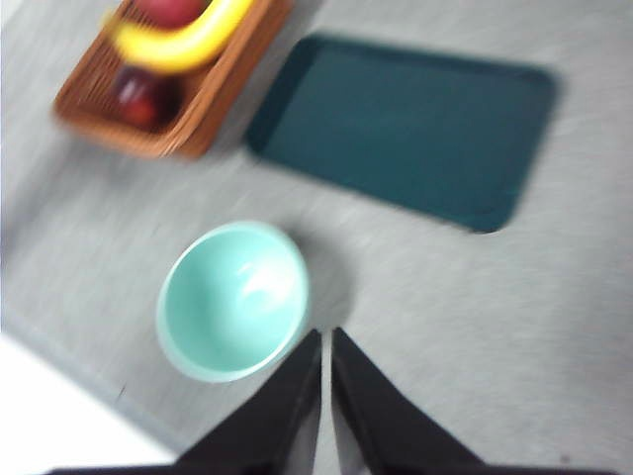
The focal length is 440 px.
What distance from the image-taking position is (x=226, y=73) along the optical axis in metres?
0.42

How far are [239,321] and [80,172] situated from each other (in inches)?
11.12

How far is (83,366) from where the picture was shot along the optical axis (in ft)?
1.35

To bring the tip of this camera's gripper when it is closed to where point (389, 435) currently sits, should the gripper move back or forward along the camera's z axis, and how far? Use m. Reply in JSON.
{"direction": "back", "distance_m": 0.051}

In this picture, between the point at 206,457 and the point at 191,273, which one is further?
the point at 191,273

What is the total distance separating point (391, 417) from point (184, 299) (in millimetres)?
313

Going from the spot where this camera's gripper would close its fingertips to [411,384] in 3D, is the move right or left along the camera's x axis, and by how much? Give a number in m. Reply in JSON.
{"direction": "right", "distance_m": 0.063}

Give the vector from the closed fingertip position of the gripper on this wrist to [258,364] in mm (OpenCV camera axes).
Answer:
(-48, 62, 194)

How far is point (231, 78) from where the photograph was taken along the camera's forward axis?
44.0 centimetres

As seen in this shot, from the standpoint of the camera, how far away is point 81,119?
0.45 m

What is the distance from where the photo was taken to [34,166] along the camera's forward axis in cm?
53.7

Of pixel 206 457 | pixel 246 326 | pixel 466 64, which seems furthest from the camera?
pixel 466 64

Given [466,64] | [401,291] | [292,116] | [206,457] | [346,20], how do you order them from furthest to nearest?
[346,20] → [292,116] → [466,64] → [401,291] → [206,457]

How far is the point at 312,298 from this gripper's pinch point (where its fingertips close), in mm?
252

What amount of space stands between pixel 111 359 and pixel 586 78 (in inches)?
18.94

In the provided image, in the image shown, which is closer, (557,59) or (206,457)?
(206,457)

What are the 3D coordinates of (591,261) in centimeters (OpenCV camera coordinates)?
(19.2, 1.8, 32.2)

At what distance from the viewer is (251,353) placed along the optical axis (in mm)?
349

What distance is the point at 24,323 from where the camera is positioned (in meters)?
0.45

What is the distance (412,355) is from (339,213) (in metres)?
0.14

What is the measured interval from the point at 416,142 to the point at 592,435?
0.26m

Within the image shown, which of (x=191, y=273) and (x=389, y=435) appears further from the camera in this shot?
(x=191, y=273)

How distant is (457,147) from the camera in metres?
0.38

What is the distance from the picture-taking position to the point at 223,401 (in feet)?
1.19

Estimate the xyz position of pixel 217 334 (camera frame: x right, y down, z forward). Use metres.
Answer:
(-0.089, 0.082, 0.371)

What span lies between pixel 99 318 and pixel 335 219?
24.5cm

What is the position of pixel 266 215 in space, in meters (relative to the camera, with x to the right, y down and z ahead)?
(-0.054, -0.020, 0.418)
